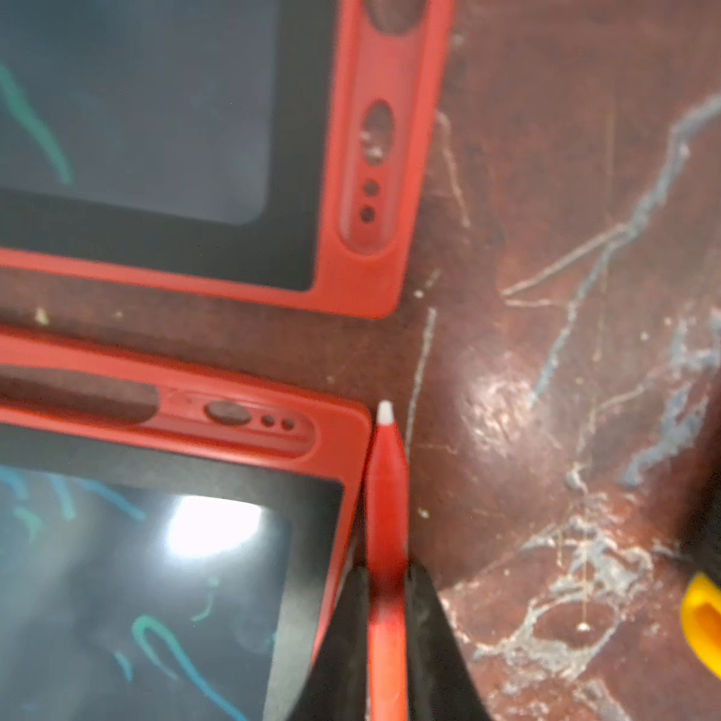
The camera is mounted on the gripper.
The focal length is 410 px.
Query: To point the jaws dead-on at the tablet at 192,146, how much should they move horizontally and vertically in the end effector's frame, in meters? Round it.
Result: To center the tablet at 192,146 on the tool axis, the gripper moves 0.03 meters to the left and 0.09 meters up.
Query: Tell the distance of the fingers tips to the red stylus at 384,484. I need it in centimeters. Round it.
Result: The fingertips are 3 centimeters from the red stylus at 384,484.
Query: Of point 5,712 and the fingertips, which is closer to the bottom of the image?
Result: Point 5,712 is nearer the bottom of the image than the fingertips.
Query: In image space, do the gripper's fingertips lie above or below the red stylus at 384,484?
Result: The gripper's fingertips appear below the red stylus at 384,484 in the picture.
